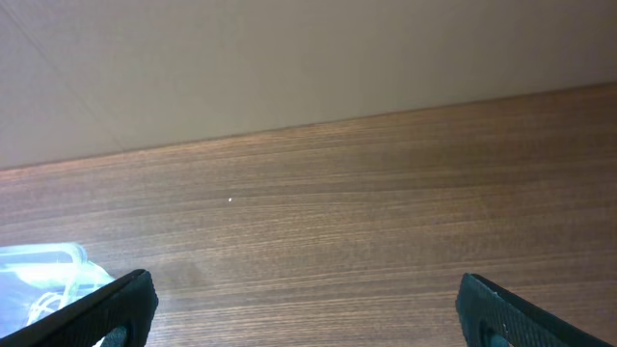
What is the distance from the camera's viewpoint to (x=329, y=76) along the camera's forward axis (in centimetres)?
38.9

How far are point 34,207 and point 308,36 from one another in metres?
0.418

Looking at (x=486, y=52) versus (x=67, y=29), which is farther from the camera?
(x=486, y=52)

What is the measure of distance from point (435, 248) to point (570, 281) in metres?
0.131

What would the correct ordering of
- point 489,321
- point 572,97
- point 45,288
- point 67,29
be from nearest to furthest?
point 489,321
point 67,29
point 45,288
point 572,97

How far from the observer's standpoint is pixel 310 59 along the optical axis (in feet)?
1.195

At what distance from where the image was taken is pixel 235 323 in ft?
1.029

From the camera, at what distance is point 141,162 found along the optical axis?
0.439 meters

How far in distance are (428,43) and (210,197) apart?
32.4cm

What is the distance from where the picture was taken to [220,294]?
0.331m

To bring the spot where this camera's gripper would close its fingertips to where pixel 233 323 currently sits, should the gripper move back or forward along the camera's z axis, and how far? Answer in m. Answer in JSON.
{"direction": "forward", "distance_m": 0.219}

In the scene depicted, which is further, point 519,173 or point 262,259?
point 519,173

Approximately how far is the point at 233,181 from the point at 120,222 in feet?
0.483

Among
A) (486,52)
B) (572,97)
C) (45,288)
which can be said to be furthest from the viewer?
(572,97)

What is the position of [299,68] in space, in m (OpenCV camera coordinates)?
(-0.008, -0.124, 0.374)

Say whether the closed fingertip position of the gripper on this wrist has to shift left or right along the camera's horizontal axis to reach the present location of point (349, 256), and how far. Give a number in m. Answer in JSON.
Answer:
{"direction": "right", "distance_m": 0.048}

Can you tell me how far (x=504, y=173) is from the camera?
0.386m

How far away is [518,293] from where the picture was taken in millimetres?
309

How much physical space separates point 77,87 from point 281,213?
280mm

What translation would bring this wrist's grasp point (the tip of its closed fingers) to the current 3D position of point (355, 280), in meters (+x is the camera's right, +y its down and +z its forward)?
(0.052, 0.079, 0.234)

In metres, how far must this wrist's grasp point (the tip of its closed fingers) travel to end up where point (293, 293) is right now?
0.249

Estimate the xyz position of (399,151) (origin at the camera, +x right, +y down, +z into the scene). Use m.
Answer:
(0.125, -0.027, 0.417)

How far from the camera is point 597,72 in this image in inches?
17.23

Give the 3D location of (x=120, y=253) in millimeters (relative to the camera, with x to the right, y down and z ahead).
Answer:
(-217, 95, 365)

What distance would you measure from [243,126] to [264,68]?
0.103 m

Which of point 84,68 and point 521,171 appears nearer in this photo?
point 84,68

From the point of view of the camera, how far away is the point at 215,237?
368 mm
